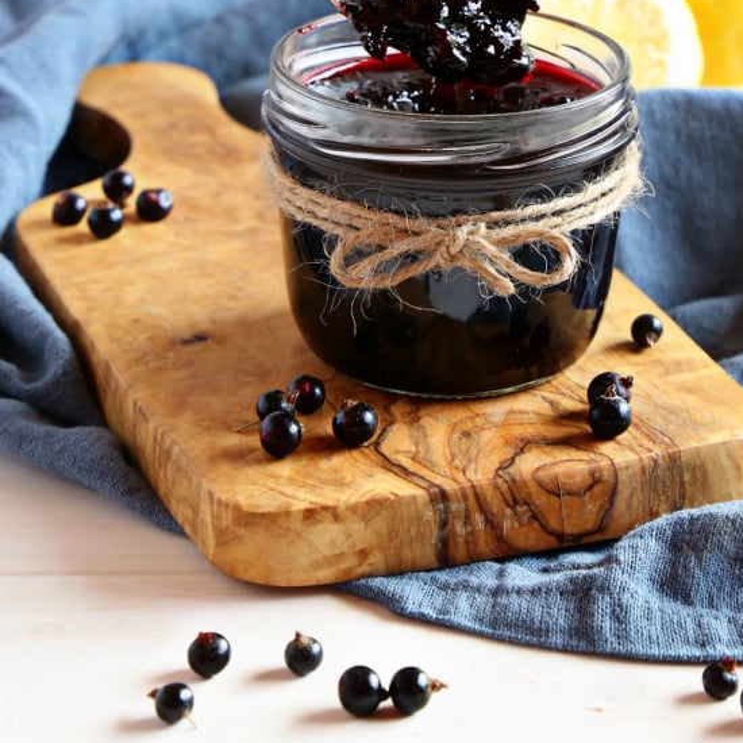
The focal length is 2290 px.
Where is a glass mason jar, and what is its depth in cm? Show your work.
Pixel: (438, 197)
Edges: (281, 219), (618, 211)
Size in pixels = √((618 - 281)² + (219 - 211)²) = 337 px
True size ≈ 7.3 cm
Depth = focal length × true size / size in pixels = 2290 × 7.3 / 337 = 49.6 cm
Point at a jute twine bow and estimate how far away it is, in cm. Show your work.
Pixel: (457, 235)
Edges: (281, 210), (636, 196)
Size in pixels = √((636 - 281)² + (210 - 196)²) = 355 px
True size ≈ 7.6 cm
Depth = focal length × true size / size in pixels = 2290 × 7.6 / 355 = 49.0 cm
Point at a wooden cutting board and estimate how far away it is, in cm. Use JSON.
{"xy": [243, 339], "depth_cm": 53.7}
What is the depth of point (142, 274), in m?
0.57
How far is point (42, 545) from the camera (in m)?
0.49
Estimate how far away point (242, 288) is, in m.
0.56
